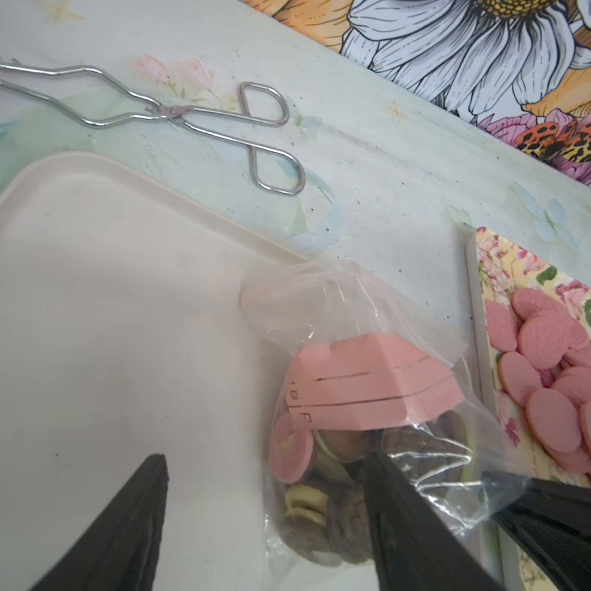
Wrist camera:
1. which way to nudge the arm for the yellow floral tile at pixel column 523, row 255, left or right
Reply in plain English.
Aligning the TCP with the yellow floral tile at pixel column 523, row 255 requires a shift to the right.
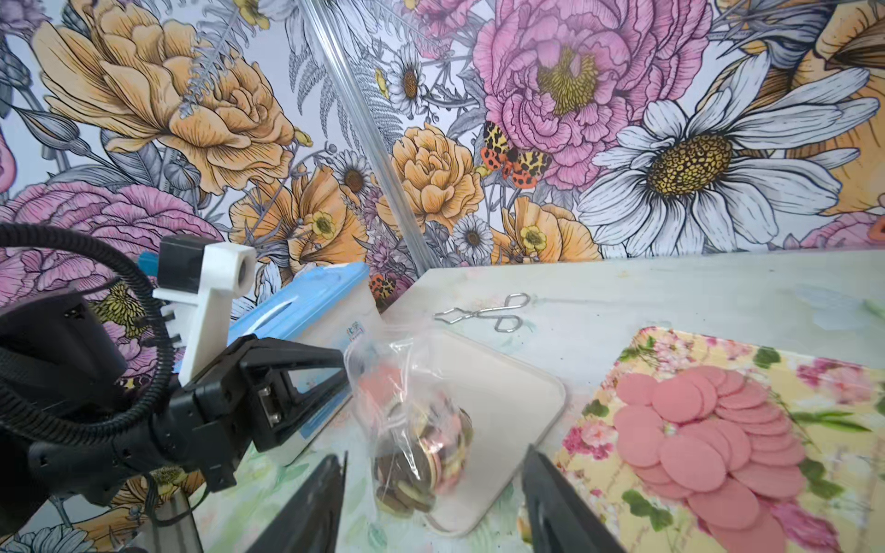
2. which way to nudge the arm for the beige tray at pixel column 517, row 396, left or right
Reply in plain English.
Aligning the TCP with the beige tray at pixel column 517, row 396 requires a shift to the right.
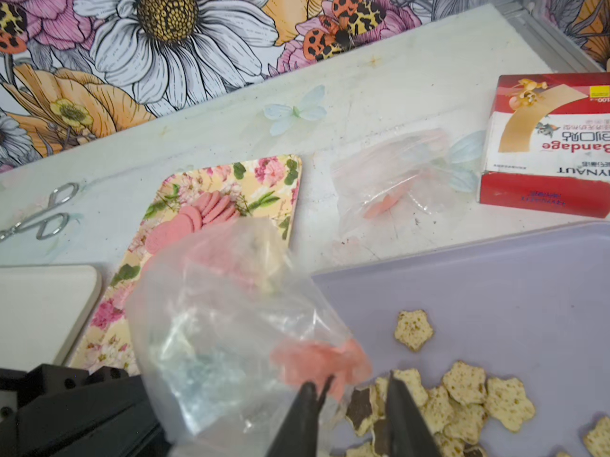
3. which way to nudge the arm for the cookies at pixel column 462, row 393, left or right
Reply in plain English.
Aligning the TCP with the cookies at pixel column 462, row 393 requires a shift to the right.
